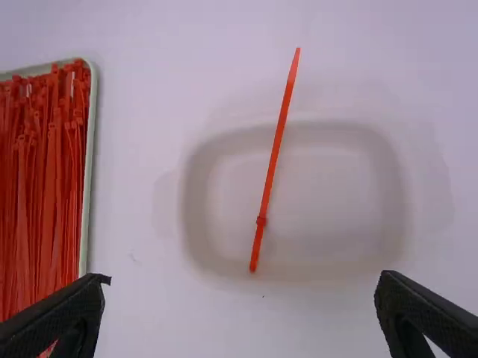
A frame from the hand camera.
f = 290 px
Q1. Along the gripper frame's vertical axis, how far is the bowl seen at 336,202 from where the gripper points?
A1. 5.8 centimetres down

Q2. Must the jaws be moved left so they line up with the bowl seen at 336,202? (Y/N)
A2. N

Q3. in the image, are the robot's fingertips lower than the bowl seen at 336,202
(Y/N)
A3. Y

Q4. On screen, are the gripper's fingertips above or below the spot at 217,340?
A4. above

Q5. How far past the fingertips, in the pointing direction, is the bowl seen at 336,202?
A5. approximately 15.9 centimetres

